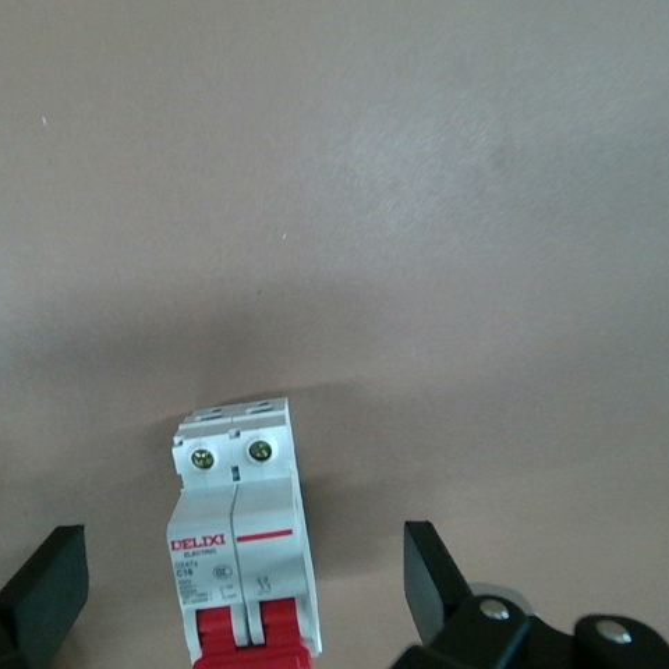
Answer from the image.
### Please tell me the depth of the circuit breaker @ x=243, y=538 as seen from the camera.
It's 147 mm away.

